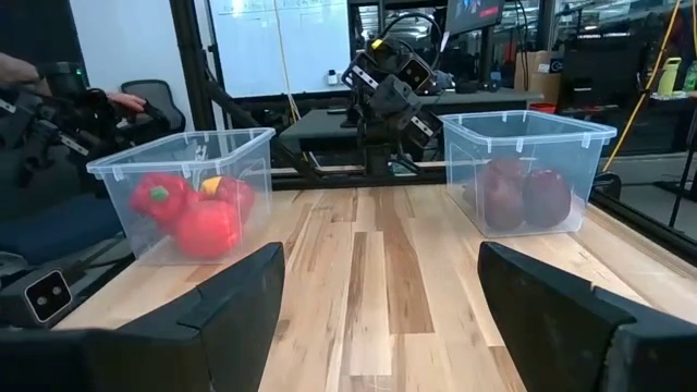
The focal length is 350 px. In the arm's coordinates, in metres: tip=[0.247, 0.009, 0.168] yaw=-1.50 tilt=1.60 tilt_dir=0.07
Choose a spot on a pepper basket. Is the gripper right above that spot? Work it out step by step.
Pepper basket: at (186, 196)
Spot straight below the gripper: below the image
Error right in the image ≈ -0.231 m
Error up in the image ≈ 0.329 m
Image right, in the arm's axes = (cos(yaw), sin(yaw)) = (cos(-1.50), sin(-1.50)) = (0.071, -0.997)
Image up, in the arm's axes = (-sin(yaw), cos(yaw)) = (0.997, 0.071)
Move = error right * image right + error up * image up = -0.231 * (0.071, -0.997) + 0.329 * (0.997, 0.071) = (0.312, 0.254) m
Goal = tip + move = (0.247, 0.009) + (0.312, 0.254) = (0.559, 0.263) m
Distance to move = sqrt(0.312^2 + 0.254^2) = 0.402 m
Lined up (within 0.02 m)? 0.402 >= 0.02, so no
